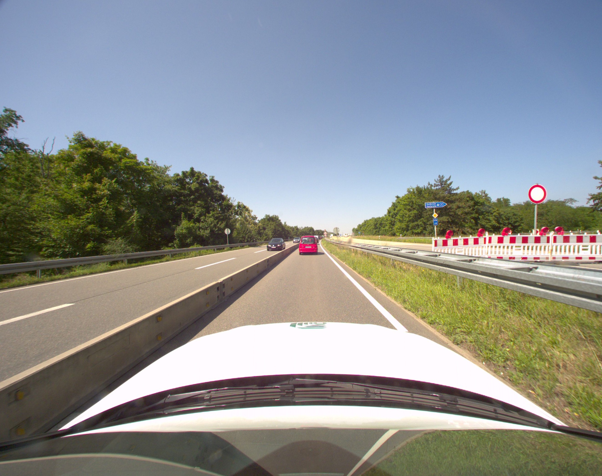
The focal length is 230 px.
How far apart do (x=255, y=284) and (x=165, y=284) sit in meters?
3.03

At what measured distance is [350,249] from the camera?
55.7 feet

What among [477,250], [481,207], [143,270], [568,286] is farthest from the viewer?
[481,207]

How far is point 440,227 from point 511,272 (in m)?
42.7

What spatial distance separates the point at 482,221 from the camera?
46.3 meters

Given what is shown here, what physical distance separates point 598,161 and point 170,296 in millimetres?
47808

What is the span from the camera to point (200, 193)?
37.8 metres

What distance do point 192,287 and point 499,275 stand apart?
7.56 m

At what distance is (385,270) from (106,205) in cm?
1924

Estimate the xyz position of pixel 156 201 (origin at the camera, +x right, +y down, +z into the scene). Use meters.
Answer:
(-23.00, -5.42, 34.76)

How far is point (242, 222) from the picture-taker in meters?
49.9

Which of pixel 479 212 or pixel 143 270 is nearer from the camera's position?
pixel 143 270

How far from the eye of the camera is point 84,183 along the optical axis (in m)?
17.1

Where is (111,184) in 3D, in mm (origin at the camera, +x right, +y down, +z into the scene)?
(-16096, -4242, 18720)

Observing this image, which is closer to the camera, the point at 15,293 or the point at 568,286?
the point at 568,286

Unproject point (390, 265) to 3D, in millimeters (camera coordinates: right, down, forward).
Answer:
(3000, 1005, 7933)

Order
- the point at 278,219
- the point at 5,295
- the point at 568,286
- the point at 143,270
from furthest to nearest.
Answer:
the point at 278,219 > the point at 143,270 > the point at 5,295 > the point at 568,286

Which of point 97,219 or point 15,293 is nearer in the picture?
point 15,293

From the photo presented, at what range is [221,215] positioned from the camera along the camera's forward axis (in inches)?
1464

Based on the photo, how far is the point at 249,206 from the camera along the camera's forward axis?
169 ft

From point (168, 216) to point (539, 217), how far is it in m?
109

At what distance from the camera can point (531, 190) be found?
28.8ft

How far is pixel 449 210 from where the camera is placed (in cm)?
3994
